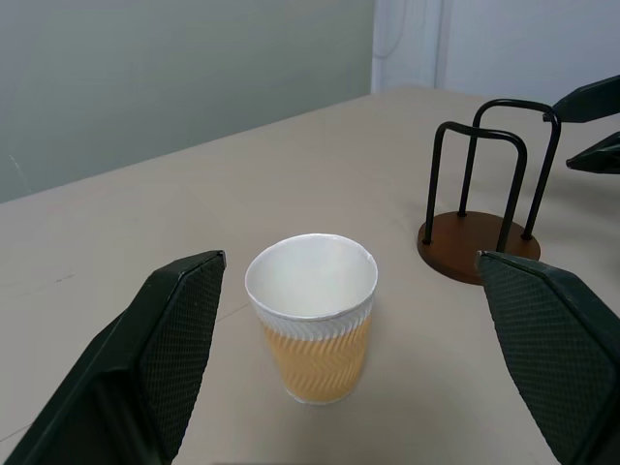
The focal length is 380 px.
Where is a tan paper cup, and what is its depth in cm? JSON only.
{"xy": [311, 285], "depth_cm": 23.7}
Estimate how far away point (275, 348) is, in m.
0.200
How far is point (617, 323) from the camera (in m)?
0.065
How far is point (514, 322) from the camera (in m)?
0.085
